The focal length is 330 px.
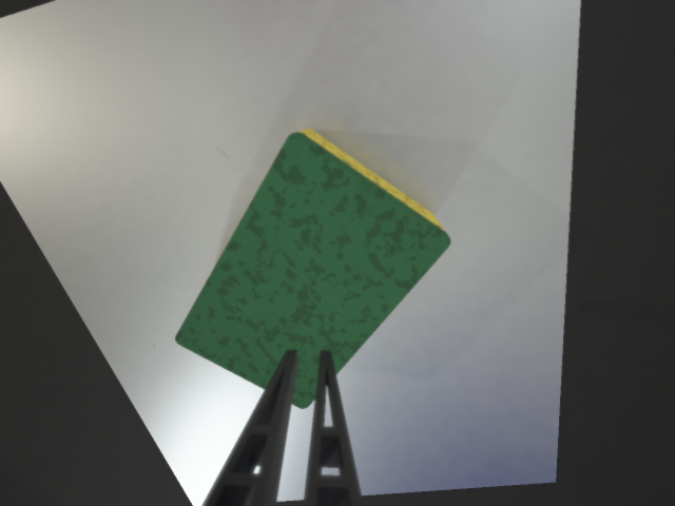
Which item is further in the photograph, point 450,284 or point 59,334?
point 59,334

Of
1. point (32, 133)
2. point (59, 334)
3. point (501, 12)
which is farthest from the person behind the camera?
point (59, 334)

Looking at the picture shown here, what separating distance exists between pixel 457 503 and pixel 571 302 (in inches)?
5.95

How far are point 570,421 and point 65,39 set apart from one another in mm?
284

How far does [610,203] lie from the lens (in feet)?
0.431

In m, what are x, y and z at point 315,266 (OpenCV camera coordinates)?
(-0.008, 0.005, 0.117)

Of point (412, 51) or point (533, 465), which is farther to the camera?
point (533, 465)

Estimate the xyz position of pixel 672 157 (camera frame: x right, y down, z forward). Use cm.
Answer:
(12.5, -3.6, 12.3)

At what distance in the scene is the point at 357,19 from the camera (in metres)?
0.113

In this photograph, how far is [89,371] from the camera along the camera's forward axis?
0.604 ft

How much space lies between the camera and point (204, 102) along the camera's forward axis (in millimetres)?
126

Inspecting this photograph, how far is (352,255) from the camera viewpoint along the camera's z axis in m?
0.115

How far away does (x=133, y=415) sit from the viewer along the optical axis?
0.643ft

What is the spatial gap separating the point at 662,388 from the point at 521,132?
15.2 cm

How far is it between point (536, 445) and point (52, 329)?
270 mm

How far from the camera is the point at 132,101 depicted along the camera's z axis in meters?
0.127

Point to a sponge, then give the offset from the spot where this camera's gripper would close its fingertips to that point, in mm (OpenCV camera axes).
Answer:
[310, 267], offset (-1, -27, 16)

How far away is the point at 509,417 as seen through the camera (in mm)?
178
